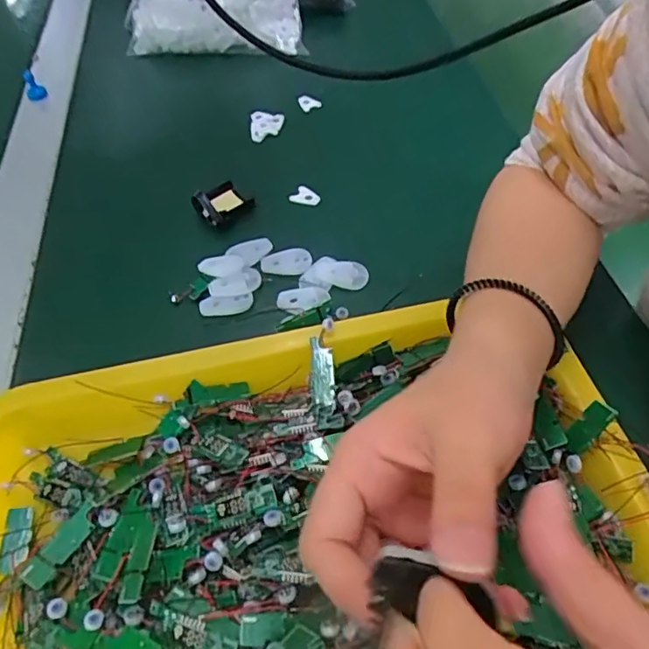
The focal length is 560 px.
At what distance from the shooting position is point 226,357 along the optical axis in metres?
0.319

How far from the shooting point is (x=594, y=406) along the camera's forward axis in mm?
266

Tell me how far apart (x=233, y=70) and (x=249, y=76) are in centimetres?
2.3

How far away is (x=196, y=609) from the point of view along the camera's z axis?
245 mm

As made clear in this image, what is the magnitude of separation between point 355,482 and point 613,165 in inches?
8.01

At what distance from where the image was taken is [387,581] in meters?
0.154

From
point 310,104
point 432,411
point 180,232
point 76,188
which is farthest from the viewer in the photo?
point 180,232

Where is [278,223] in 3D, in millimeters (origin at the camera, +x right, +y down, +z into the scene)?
(-37, -81, 450)

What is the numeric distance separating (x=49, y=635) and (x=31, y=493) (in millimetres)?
77

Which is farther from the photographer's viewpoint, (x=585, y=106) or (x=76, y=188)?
(x=76, y=188)

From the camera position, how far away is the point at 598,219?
315 mm

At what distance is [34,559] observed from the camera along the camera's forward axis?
0.858 ft

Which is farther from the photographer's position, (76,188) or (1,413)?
(76,188)

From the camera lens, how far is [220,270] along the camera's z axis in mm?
389

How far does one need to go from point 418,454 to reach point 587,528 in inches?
4.69

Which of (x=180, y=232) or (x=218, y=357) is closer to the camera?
(x=218, y=357)

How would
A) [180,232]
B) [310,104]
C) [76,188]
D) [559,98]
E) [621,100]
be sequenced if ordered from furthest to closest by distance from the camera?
1. [180,232]
2. [76,188]
3. [310,104]
4. [559,98]
5. [621,100]

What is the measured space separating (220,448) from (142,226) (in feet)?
1.721

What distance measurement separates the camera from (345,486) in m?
0.191

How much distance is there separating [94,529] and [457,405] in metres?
0.191

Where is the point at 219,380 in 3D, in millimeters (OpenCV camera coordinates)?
(-59, 32, 319)

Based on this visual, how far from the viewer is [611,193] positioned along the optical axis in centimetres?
29.3

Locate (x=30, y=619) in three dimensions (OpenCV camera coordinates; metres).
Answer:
(-0.133, 0.134, 0.254)
